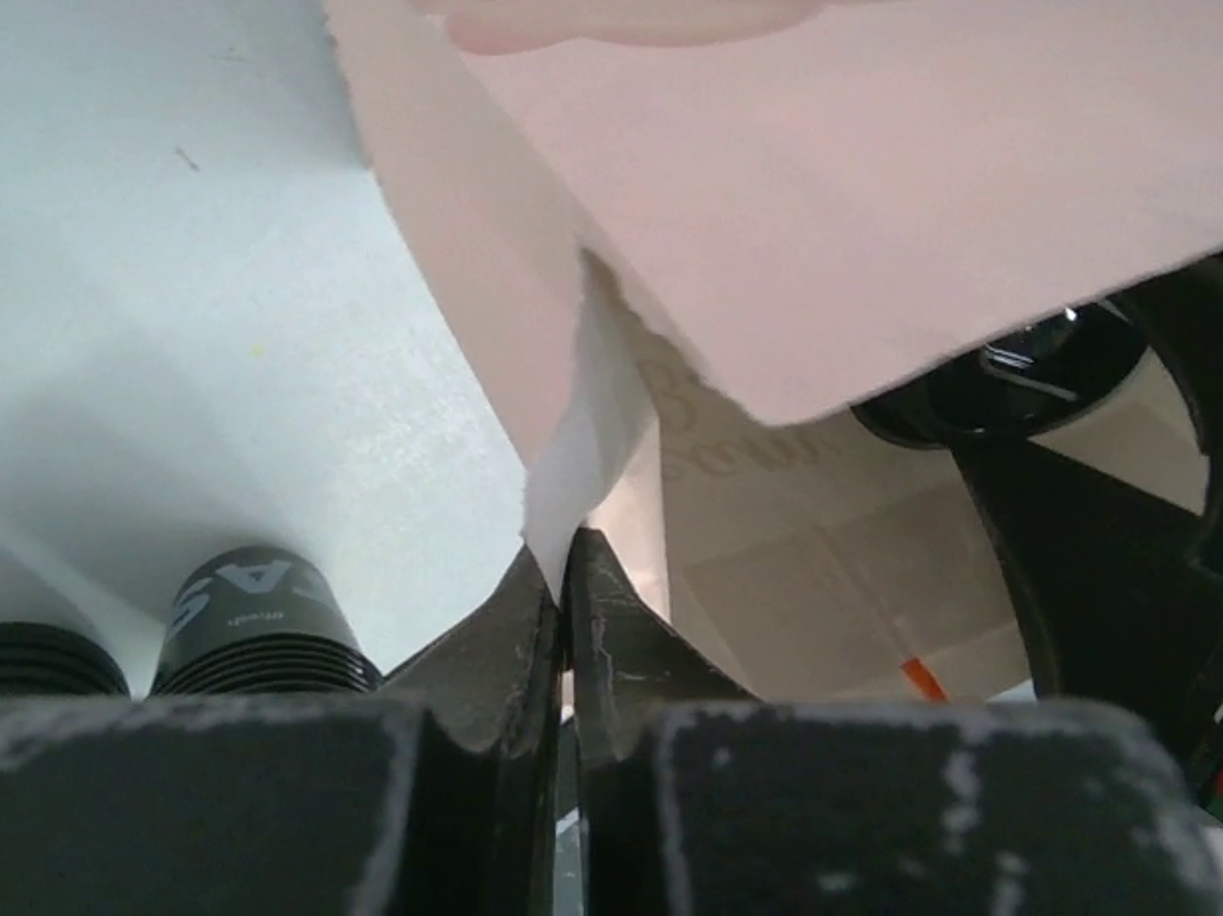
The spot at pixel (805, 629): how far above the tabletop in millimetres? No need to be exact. approximately 216 mm
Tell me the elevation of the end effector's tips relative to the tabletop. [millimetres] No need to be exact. approximately 227 mm
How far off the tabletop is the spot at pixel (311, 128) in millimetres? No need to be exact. approximately 0 mm
